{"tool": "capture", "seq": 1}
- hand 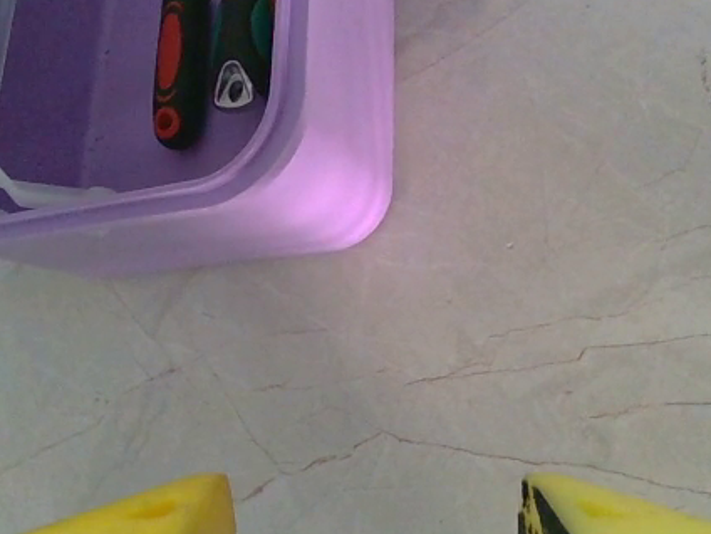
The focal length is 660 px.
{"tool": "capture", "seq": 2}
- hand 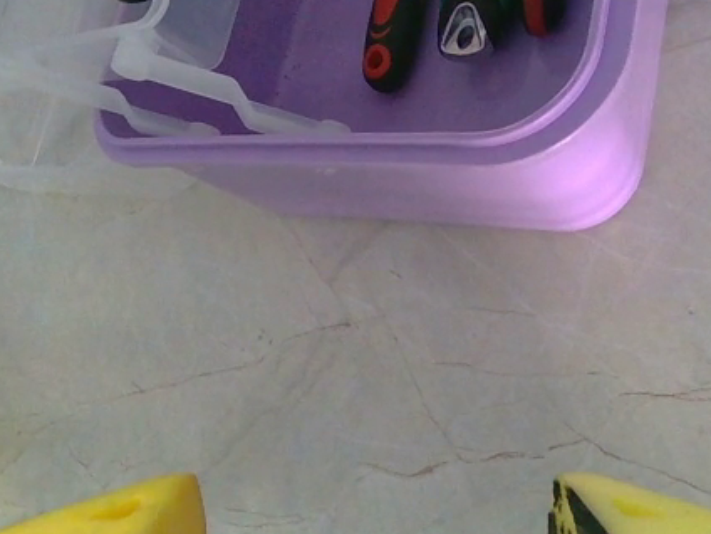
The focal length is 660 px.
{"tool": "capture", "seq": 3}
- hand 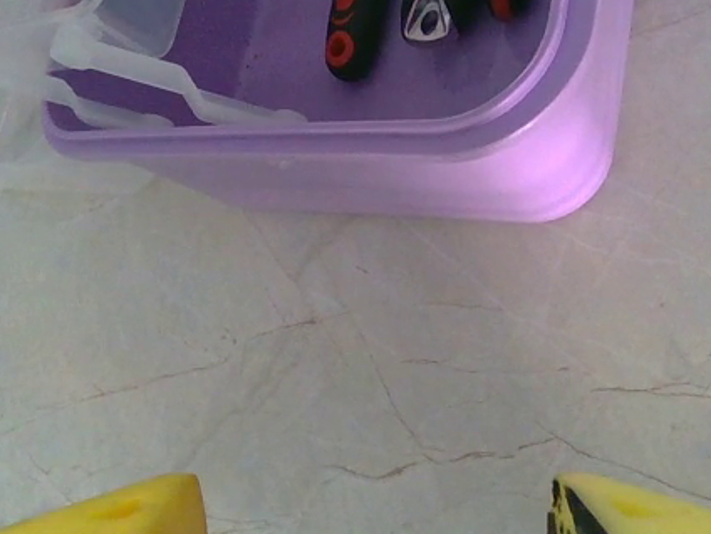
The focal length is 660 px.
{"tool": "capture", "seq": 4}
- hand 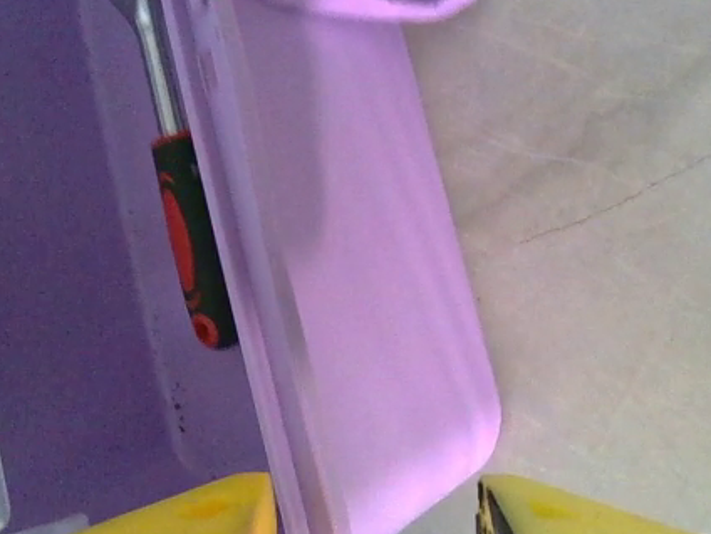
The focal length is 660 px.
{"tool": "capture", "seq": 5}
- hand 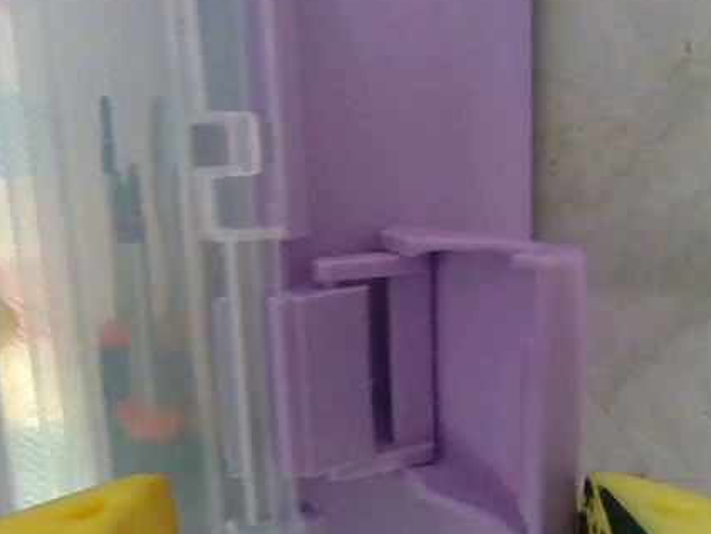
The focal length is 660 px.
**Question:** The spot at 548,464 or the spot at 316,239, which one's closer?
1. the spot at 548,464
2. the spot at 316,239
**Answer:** 1.

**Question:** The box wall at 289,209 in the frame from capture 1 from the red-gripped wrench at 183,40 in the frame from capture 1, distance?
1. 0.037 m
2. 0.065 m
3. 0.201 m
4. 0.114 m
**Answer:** 4.

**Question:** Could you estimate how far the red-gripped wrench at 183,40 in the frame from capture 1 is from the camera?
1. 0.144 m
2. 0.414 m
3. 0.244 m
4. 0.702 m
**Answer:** 3.

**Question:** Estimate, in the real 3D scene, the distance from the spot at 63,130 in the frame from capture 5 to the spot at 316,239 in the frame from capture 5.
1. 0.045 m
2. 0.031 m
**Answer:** 1.

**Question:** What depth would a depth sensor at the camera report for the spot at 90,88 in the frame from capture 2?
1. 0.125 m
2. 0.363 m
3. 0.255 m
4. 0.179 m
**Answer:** 4.

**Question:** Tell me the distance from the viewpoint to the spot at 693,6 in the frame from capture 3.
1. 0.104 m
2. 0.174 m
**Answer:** 2.

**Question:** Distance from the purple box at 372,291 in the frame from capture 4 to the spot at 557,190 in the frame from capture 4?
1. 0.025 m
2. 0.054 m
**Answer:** 2.

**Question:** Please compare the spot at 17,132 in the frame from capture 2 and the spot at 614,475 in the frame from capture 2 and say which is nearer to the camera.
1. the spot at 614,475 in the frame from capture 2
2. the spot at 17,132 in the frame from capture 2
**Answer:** 1.

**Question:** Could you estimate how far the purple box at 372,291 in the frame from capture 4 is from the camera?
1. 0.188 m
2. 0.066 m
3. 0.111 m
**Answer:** 3.

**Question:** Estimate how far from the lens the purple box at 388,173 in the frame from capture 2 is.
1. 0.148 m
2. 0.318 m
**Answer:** 1.

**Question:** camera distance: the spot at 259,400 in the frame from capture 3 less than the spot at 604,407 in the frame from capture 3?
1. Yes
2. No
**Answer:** 2.

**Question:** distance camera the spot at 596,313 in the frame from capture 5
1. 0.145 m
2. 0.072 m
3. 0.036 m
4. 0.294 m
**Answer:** 1.

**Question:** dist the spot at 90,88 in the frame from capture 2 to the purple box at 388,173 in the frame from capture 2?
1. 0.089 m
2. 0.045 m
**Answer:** 1.

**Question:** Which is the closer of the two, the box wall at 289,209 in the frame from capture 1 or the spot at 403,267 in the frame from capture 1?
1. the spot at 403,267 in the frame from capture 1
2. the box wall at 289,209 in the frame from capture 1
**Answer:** 2.

